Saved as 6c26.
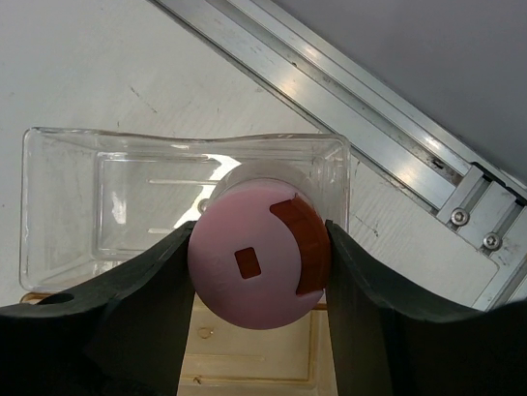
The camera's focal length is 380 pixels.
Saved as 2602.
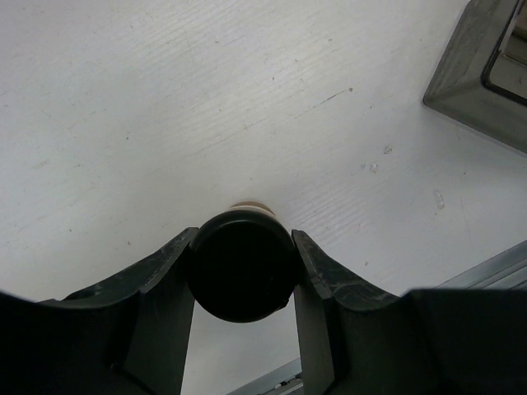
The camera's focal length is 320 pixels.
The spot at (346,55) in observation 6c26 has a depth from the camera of 269 mm.
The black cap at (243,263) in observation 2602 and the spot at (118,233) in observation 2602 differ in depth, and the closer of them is the black cap at (243,263) in observation 2602.
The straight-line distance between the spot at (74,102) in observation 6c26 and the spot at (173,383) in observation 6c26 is 205 mm.
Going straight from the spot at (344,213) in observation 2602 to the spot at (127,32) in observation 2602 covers 188 mm.
